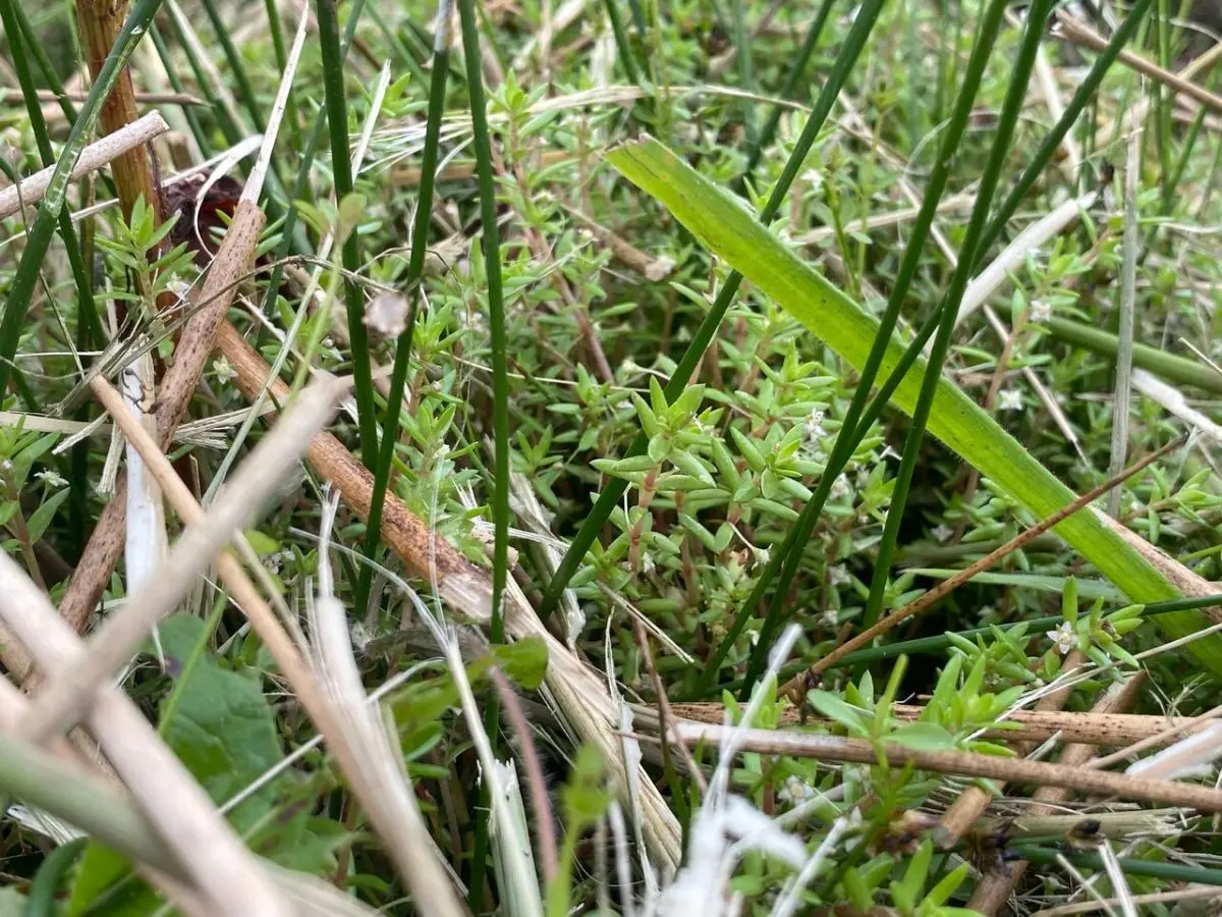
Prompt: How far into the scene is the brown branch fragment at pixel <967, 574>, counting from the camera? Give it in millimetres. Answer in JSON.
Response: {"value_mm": 197}

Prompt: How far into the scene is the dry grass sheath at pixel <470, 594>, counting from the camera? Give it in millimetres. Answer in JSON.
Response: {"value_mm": 187}

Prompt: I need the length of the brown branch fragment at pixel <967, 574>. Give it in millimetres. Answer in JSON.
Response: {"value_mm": 64}

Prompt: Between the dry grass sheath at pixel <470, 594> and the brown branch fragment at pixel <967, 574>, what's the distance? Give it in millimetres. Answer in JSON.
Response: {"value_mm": 69}

